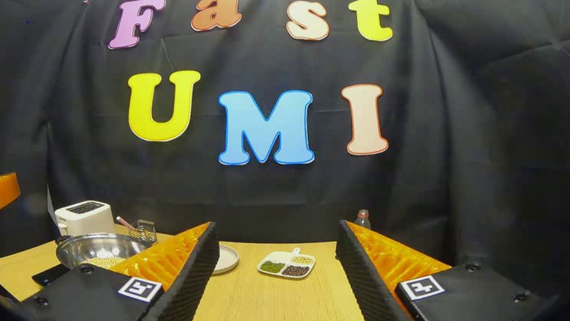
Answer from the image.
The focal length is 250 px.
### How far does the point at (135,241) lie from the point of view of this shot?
About 57.1 cm

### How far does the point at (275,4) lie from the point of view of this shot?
About 97.2 cm

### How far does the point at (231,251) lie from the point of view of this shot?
About 79.5 cm

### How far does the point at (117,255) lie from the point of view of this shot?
About 53.7 cm

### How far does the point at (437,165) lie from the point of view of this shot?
About 89.1 cm

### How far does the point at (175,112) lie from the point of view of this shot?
About 91.0 cm

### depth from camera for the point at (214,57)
About 93.7 cm

